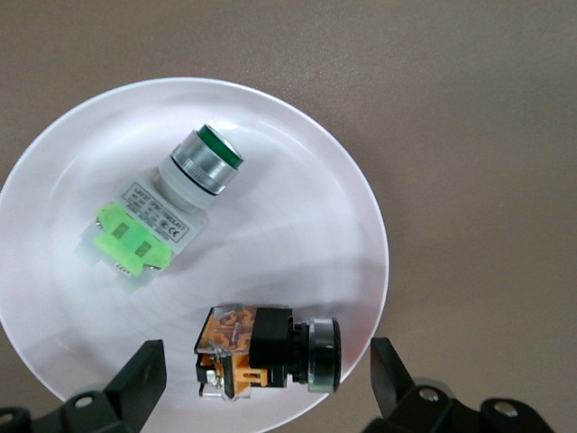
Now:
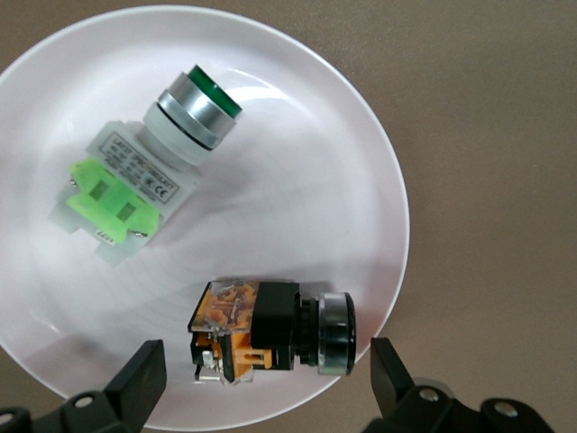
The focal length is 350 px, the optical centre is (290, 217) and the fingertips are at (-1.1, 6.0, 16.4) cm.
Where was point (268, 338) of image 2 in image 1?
[264, 359]
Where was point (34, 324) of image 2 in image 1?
[52, 342]
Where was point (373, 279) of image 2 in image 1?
[358, 303]
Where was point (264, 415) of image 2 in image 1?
[261, 428]
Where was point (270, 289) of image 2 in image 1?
[267, 314]
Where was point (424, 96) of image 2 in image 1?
[401, 143]
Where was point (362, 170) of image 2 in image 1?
[347, 210]
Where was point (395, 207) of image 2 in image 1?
[376, 241]
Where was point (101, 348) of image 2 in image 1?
[112, 366]
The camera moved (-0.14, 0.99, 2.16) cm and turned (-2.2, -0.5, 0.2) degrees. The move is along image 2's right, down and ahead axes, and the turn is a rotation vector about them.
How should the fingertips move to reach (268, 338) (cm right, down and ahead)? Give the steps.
Match in image 1: (264, 359)
Lens distortion: small
Corrected for the turn = (264, 359) rotated by (2.2, 0.5, -0.2) degrees = (268, 344)
Shift in y = 344 - 338 = 6 px, too small to triangulate
Estimated depth ≈ 13.9 cm
Right of the camera = (x - centre x) × depth / focal length = (268 - 290) × 13.9 / 350 = -0.9 cm
Down from the camera = (y - centre y) × depth / focal length = (338 - 217) × 13.9 / 350 = 4.8 cm
Offset = (right, down, depth) - fingertips = (-0.9, 4.8, 13.9) - (-1.1, 6.0, 16.4) = (0.2, -1.2, -2.5) cm
Between the fingers? maybe
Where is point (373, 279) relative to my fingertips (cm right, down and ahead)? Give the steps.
Match in image 1: (358, 303)
Lens distortion: small
Corrected for the turn = (358, 303) rotated by (2.2, 0.5, -0.2) degrees = (361, 289)
Shift in x = 361 - 373 = -12 px
Pixels from centre = 361 - 290 = 71 px
Depth = (focal length × move right - pixels from centre × move ahead) / shift = (350 × (-0.14) - 71 × 2.16) / (-12) = (-49 - 153.36) / (-12) = -202.36 / (-12) = 16.9 cm
Right of the camera = (x - centre x) × depth / focal length = (373 - 290) × 16.9 / 350 = 4.0 cm
Down from the camera = (y - centre y) × depth / focal length = (279 - 217) × 16.9 / 350 = 3.0 cm
Offset = (right, down, depth) - fingertips = (4.0, 3.0, 16.9) - (-1.1, 6.0, 16.4) = (5.1, -3.0, 0.5) cm
Between the fingers? no
